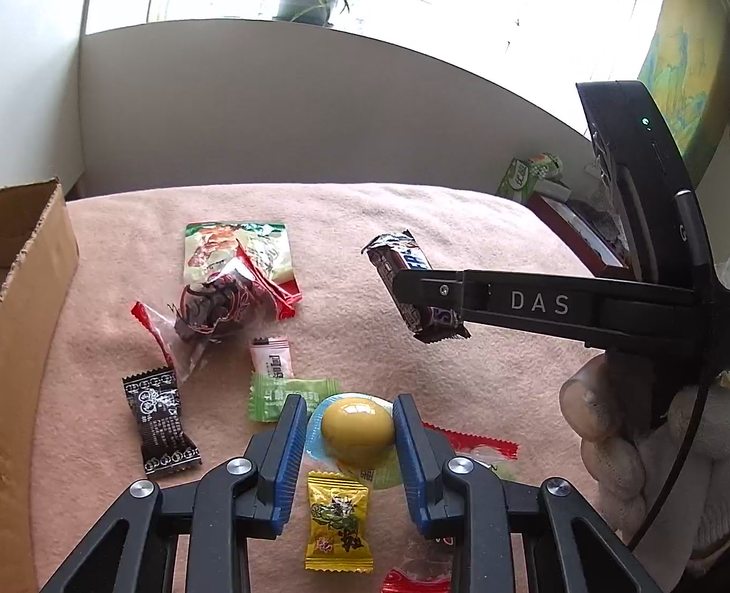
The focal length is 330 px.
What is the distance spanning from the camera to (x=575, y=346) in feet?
0.83

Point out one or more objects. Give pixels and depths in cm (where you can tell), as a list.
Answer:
- cardboard box (6, 348)
- yellow candy (338, 522): 11.4 cm
- black packet (158, 423): 12.0 cm
- green candy (278, 394)
- pink blanket (490, 230): 35.7 cm
- yellow jelly cup (358, 428): 10.1 cm

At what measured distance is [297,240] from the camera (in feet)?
0.81

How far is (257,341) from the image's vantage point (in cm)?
17.6

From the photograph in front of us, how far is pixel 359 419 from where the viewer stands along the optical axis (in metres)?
0.10

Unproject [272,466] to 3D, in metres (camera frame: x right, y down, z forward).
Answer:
(-0.023, 0.043, 0.074)

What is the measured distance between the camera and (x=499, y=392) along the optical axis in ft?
0.66

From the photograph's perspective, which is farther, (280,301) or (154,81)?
(154,81)

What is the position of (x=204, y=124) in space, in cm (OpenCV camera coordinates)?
(-32.3, -36.0, 55.6)

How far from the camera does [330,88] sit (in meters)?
0.60

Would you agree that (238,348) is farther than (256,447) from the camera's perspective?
Yes

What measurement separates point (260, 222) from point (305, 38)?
52.1cm

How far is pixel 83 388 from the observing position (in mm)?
122

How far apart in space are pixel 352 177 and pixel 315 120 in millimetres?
178

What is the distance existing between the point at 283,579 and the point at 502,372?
18.6cm

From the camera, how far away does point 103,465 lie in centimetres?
10.2

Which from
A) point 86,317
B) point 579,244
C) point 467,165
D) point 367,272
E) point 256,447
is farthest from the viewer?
point 467,165

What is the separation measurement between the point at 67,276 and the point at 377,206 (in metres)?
0.27
